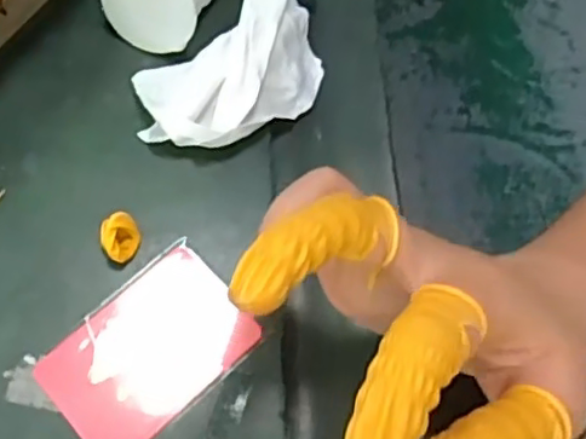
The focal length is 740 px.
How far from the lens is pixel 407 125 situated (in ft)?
4.163

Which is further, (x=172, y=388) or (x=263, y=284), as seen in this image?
(x=172, y=388)

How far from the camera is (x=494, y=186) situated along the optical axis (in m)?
1.276

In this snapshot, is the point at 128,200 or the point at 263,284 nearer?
the point at 263,284

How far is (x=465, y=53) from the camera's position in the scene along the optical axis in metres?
1.336

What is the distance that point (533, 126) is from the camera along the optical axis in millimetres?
1326

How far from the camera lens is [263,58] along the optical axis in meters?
0.361

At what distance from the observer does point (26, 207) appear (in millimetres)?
330

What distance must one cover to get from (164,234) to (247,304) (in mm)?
148

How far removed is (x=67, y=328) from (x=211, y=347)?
6.3 centimetres

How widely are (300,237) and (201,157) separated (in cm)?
15.4

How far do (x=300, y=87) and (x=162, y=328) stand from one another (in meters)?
0.143

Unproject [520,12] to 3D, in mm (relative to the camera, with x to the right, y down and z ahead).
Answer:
(388, -368, 1400)

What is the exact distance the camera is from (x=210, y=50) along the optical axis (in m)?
0.364

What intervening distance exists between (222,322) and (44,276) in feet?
0.268

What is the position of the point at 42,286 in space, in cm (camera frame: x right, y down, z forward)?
(-11.1, 3.0, 31.9)

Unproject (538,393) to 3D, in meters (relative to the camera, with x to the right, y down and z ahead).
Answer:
(0.069, 0.050, 0.243)

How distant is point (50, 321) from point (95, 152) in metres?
0.084

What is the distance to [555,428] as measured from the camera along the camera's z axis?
0.238 meters

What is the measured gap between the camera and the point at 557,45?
1.385 meters
